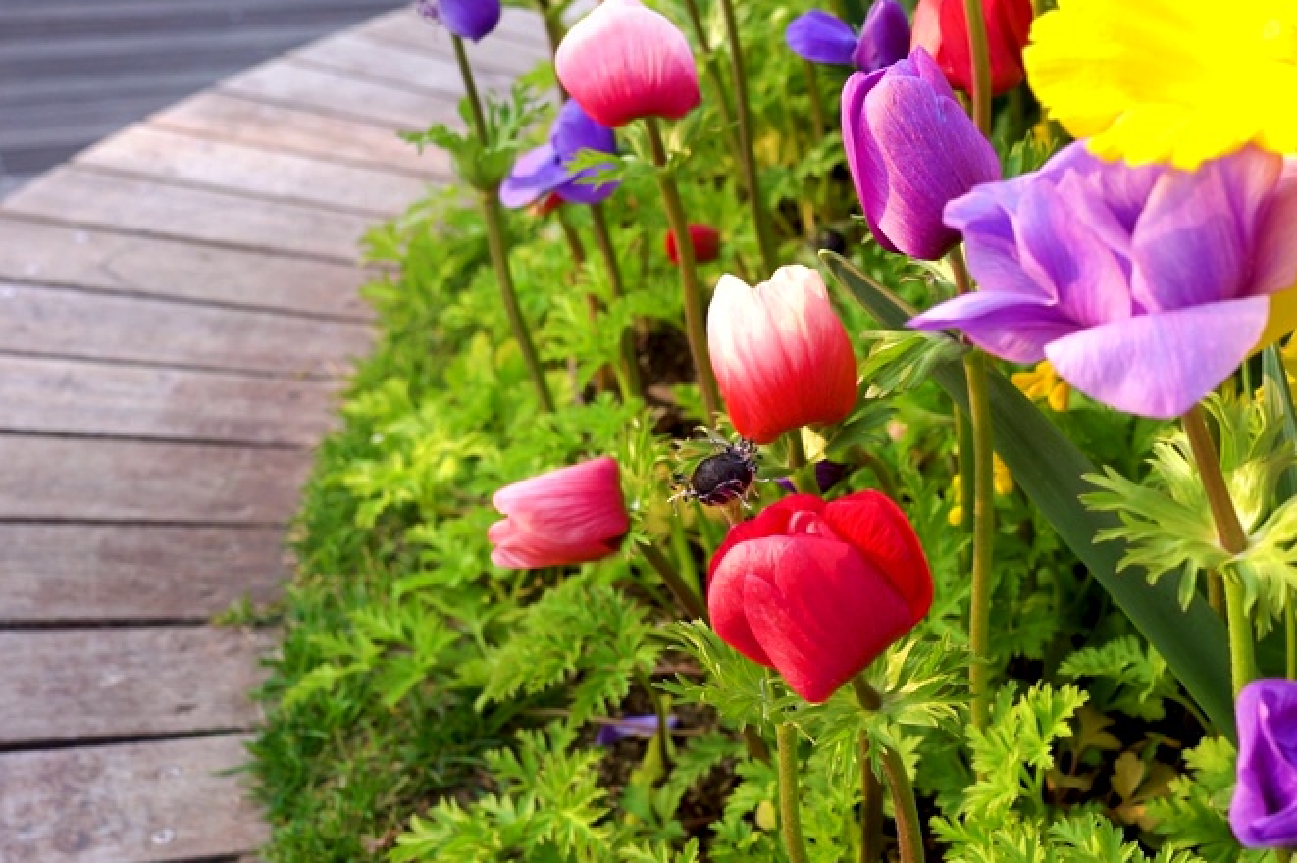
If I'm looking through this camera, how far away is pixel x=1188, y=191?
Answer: It's 30.5 cm away.
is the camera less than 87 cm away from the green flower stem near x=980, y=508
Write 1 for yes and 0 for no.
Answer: 1
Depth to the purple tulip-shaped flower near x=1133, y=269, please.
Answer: Looks like 31.4 cm.
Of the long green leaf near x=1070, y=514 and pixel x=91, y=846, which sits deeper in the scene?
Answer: Pixel x=91, y=846 is farther.
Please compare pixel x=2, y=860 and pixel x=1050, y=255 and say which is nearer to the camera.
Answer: Pixel x=1050, y=255 is closer.
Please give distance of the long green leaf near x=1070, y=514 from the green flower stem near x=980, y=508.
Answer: Around 3.2 cm, point to point.
